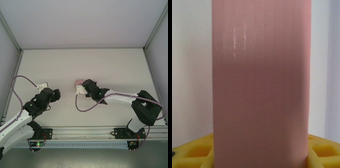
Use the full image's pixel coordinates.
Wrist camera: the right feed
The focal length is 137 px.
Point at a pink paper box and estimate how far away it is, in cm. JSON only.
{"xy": [260, 84], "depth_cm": 5.8}
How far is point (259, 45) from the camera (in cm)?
5.7
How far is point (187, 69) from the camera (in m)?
0.14
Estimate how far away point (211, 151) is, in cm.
6.5
